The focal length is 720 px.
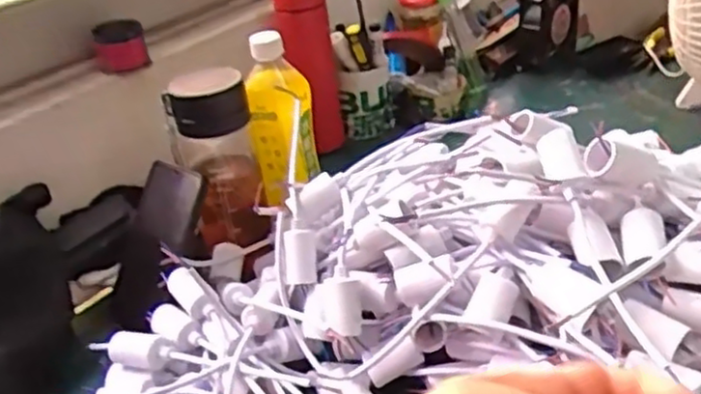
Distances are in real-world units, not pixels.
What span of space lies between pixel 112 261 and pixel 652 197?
1.646 ft

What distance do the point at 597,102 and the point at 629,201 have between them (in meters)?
0.522

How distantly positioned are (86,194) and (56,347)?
0.597 feet

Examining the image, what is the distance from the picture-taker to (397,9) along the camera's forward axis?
3.414 feet

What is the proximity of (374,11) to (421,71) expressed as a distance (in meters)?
0.113

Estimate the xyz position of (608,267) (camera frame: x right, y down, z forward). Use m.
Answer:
(0.175, 0.048, 0.485)

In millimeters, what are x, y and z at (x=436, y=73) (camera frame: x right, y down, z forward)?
(122, -174, 1011)

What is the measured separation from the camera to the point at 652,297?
492 mm

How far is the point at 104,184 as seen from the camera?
2.486 ft

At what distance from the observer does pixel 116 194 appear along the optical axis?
0.758 metres

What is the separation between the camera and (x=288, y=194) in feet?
1.989

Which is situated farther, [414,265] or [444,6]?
[444,6]

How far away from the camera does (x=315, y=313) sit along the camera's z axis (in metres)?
0.565

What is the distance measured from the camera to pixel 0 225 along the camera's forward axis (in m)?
0.668

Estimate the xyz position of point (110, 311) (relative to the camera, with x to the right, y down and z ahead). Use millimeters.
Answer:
(-230, 110, 686)

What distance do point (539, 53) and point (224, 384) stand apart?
753 millimetres

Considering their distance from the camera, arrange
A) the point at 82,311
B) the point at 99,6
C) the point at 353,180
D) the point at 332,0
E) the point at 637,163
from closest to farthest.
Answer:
the point at 637,163
the point at 353,180
the point at 82,311
the point at 99,6
the point at 332,0

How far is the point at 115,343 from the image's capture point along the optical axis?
1.990ft

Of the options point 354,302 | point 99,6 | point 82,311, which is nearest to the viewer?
point 354,302

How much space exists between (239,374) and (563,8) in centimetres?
78.8

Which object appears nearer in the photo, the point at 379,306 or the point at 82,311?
the point at 379,306

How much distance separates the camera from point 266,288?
625 millimetres

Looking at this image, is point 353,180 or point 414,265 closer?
point 414,265
